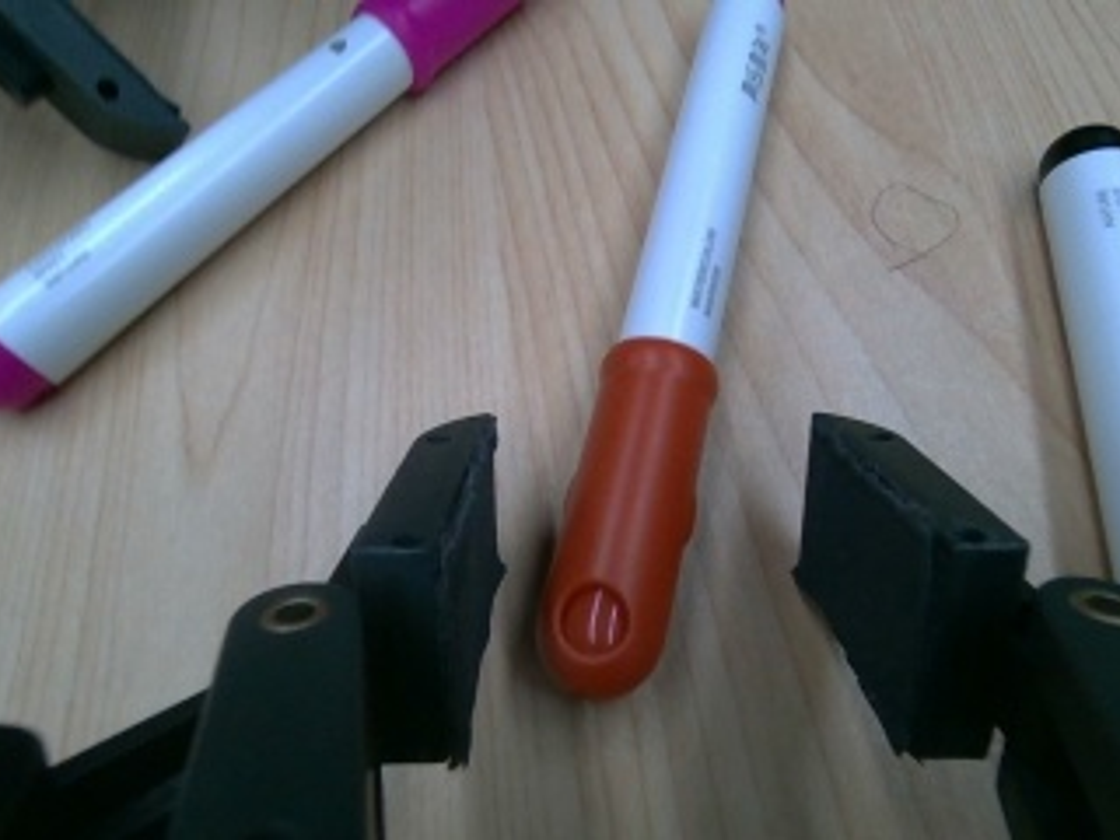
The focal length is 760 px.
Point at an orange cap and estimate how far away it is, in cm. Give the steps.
Location: (631, 498)
Edge pixels: (585, 696), (671, 342)
Apparent size = √((671 − 585)² + (696 − 342)²) = 364 px
Real size ≈ 4.8 cm
Distance = focal length × real size / apparent size = 760 × 4.8 / 364 = 10.0 cm
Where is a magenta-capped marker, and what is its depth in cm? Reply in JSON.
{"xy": [64, 306], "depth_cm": 11.1}
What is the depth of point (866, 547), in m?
0.076
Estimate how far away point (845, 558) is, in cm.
8.1
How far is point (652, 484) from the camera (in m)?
0.098
